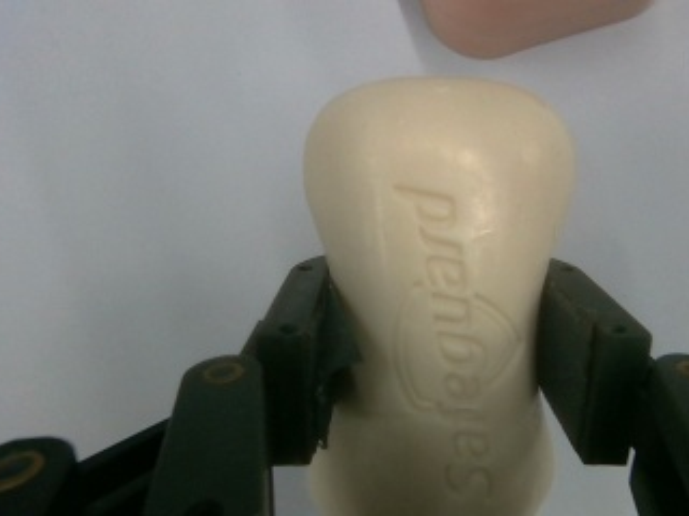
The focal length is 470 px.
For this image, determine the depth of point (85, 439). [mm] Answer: Estimated at 164 mm.
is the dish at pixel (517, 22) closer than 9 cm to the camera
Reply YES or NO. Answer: NO
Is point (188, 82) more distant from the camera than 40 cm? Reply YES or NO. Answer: NO
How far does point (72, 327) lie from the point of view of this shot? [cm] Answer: Somewhere near 16.5 cm.
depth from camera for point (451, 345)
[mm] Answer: I'd estimate 73 mm.
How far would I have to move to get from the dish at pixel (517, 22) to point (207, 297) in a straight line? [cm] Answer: ~13.4 cm
